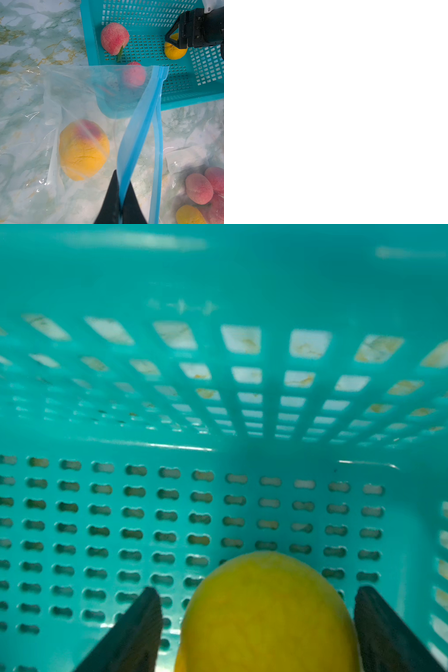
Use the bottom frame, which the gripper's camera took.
* **the yellow peach at pixel column 267, row 630 z-depth:** 7.4 cm
